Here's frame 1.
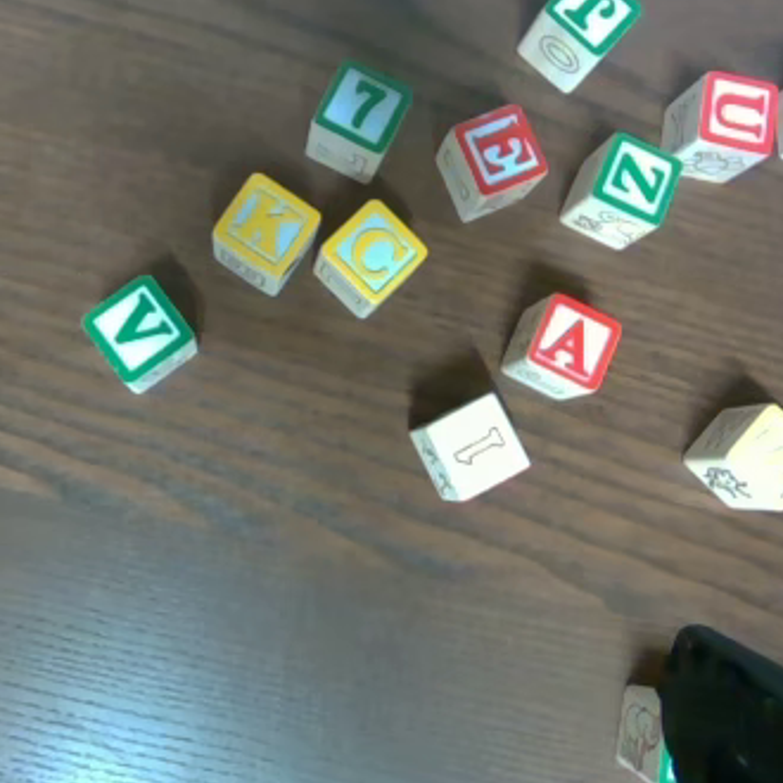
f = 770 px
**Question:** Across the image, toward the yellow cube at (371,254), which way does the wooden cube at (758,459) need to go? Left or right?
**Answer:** Left.

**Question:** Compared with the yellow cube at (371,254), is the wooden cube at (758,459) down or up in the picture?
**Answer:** Down.

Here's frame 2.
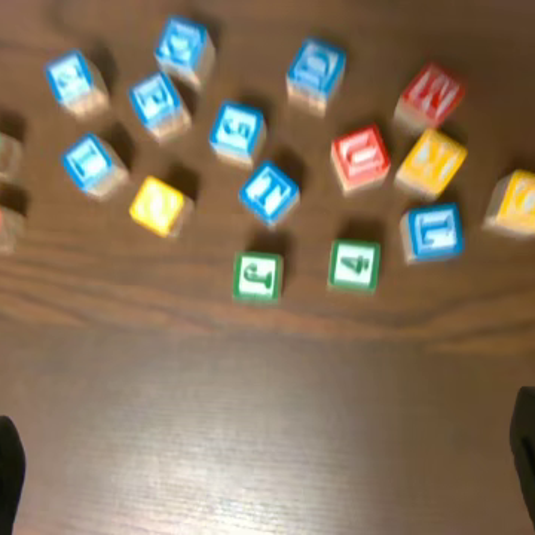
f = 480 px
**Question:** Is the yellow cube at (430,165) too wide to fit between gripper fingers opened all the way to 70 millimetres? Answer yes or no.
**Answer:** No.

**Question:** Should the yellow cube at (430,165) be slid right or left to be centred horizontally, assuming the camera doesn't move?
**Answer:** Left.

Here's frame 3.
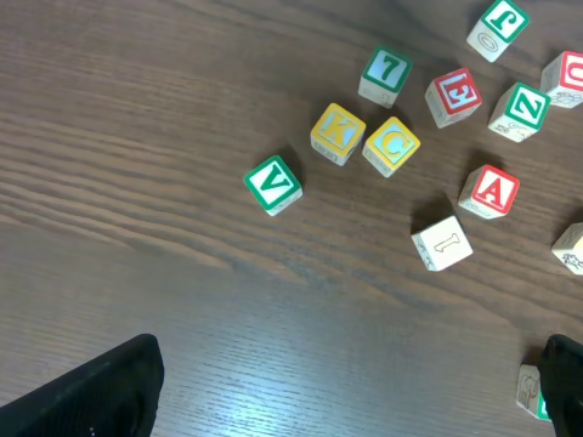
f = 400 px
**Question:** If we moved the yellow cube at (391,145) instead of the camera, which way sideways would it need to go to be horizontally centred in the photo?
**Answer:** Left.

